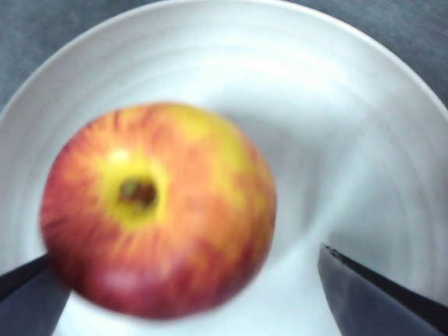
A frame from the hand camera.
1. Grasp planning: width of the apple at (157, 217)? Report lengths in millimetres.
To fit around the apple at (157, 217), the fingers should spread 68 mm.
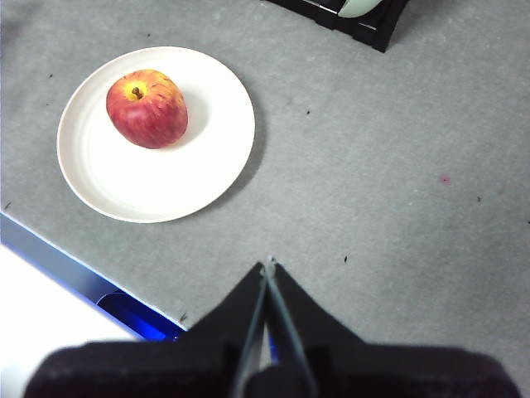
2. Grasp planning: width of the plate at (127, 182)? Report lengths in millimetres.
To fit around the plate at (127, 182), the fingers should spread 202 mm.
